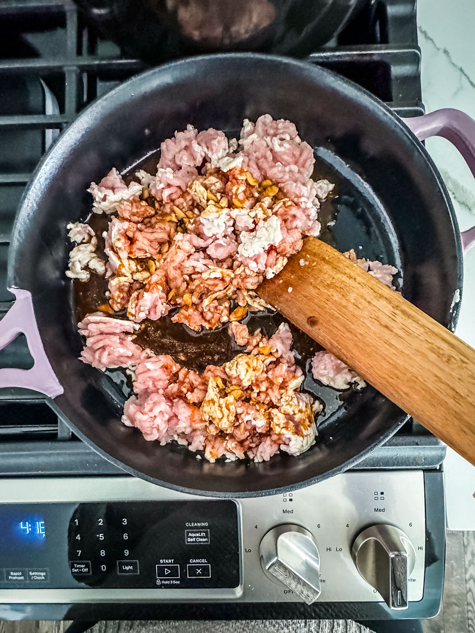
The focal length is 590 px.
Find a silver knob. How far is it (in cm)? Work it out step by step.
Position in the image: (386, 561)
Edge pixels: (373, 525), (401, 608)
Apparent size = sqrt((401 - 373)^2 + (608 - 525)^2) = 88 px
True size: about 5.2 cm
Distance from the camera = focal length * true size / apparent size = 590 * 5.2 / 88 = 34.9 cm
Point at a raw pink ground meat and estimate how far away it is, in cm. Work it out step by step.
Position in the image: (203, 277)
Edge pixels: (213, 129), (213, 459)
Apparent size = 459 - 129 = 330 px
True size: about 22.3 cm
Distance from the camera = focal length * true size / apparent size = 590 * 22.3 / 330 = 39.9 cm
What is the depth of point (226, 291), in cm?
40.4
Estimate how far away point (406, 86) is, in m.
0.389
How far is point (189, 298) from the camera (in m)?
0.404
